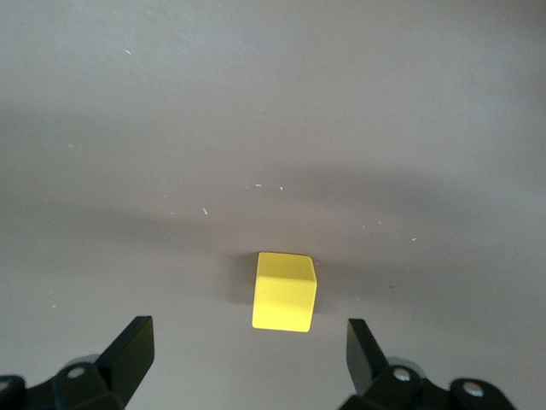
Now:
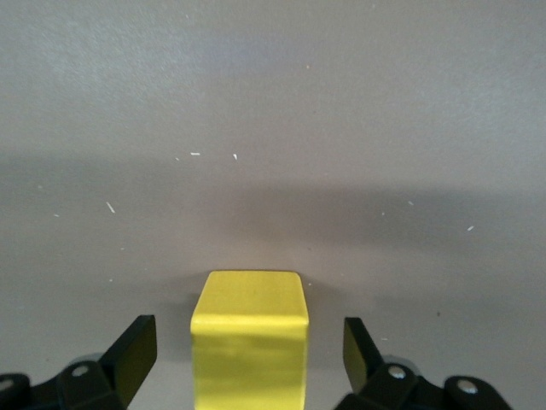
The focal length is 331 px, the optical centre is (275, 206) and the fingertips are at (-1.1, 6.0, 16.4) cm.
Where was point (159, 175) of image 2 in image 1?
[236, 195]
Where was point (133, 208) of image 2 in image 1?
[218, 212]
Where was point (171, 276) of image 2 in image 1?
[236, 253]
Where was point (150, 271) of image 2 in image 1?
[224, 249]
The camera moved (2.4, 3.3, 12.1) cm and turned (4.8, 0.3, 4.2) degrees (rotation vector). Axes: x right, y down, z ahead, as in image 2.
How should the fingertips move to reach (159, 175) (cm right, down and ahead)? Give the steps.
In image 1: (236, 195)
Lens distortion: small
Corrected for the turn = (236, 195) rotated by (-4.8, -0.3, -4.2) degrees = (235, 226)
Disparity in x = 235 - 159 = 76 px
Pixels from centre = 235 - 275 = -40 px
Depth = (focal length * move right - pixels from centre * move ahead) / disparity = (331 * 2.4 - (-40) * 12.1) / 76 = (794.4 - (-484)) / 76 = 1278.4 / 76 = 16.8 cm
Right of the camera = (x - centre x) * depth / focal length = (159 - 275) * 16.8 / 331 = -5.9 cm
Down from the camera = (y - centre y) * depth / focal length = (175 - 206) * 16.8 / 331 = -1.6 cm
Offset = (right, down, depth) - fingertips = (-5.9, -1.6, 16.8) - (-1.1, 6.0, 16.4) = (-4.8, -7.6, 0.4) cm
Is that point where the fingertips would close? no
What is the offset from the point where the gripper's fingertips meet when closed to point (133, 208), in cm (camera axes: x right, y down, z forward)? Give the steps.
In image 1: (218, 212)
Lens distortion: small
Corrected for the turn = (218, 212) rotated by (-4.8, -0.3, -4.2) degrees = (218, 244)
Disparity in x = 218 - 133 = 85 px
Pixels from centre = 218 - 275 = -57 px
Depth = (focal length * move right - pixels from centre * move ahead) / disparity = (331 * 2.4 - (-57) * 12.1) / 85 = (794.4 - (-689.7)) / 85 = 1484.1 / 85 = 17.5 cm
Right of the camera = (x - centre x) * depth / focal length = (133 - 275) * 17.5 / 331 = -7.5 cm
Down from the camera = (y - centre y) * depth / focal length = (208 - 206) * 17.5 / 331 = 0.1 cm
Offset = (right, down, depth) - fingertips = (-7.5, 0.1, 17.5) - (-1.1, 6.0, 16.4) = (-6.4, -5.9, 1.1) cm
Is that point where the fingertips would close? no
